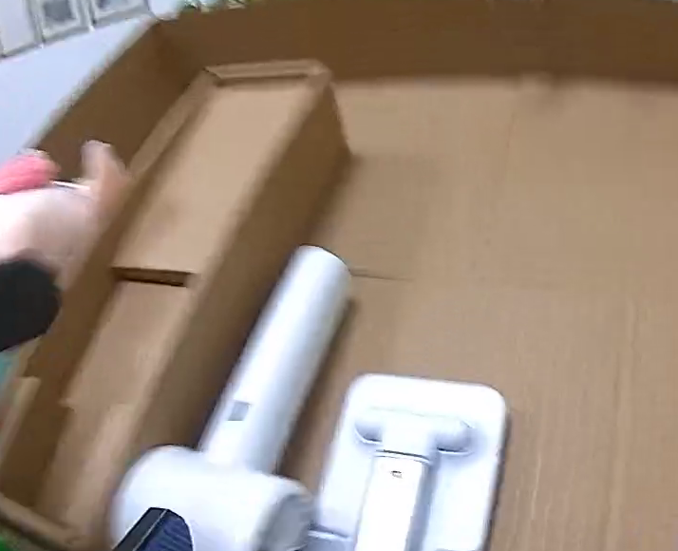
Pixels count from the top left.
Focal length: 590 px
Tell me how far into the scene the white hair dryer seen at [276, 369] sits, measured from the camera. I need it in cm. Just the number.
20.7
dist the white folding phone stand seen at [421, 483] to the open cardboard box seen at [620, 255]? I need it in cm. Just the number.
13.7
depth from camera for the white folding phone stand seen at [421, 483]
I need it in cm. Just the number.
17.0
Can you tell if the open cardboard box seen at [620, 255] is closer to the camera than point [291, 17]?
Yes
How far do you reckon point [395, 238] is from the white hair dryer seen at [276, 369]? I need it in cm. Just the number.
9.8
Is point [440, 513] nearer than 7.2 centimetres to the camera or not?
No
